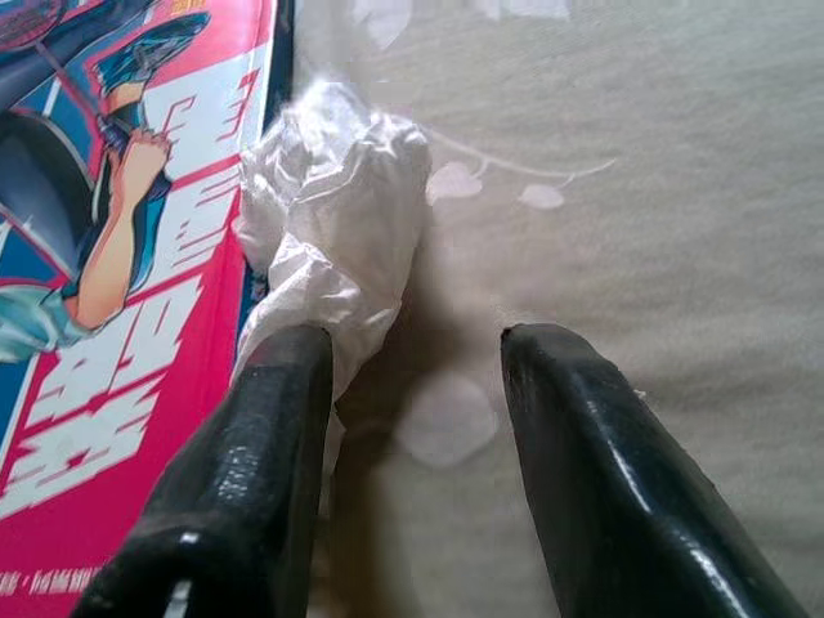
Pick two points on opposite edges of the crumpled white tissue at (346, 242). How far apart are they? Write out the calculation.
Actual size ≈ 4.5 cm
Opposite edges: (239, 216), (412, 259)
Size in pixels = √((412 − 239)² + (259 − 216)²) = 178 px
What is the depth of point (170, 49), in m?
0.17
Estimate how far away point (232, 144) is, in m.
0.14
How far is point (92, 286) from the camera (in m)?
0.13
